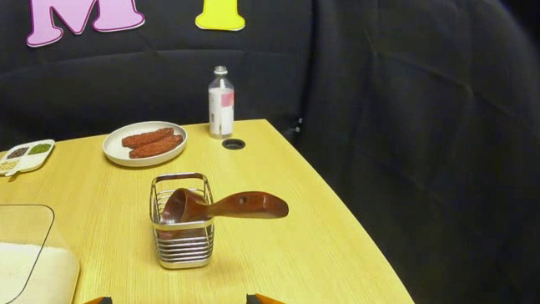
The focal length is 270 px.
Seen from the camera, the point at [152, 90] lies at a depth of 72.9 centimeters.
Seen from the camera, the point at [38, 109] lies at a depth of 55.8 centimeters.
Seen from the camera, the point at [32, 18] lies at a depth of 43.6 centimeters.
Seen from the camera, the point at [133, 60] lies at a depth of 66.5 centimeters.
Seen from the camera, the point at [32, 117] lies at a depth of 55.5 centimeters.
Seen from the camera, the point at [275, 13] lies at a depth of 84.2 centimeters.
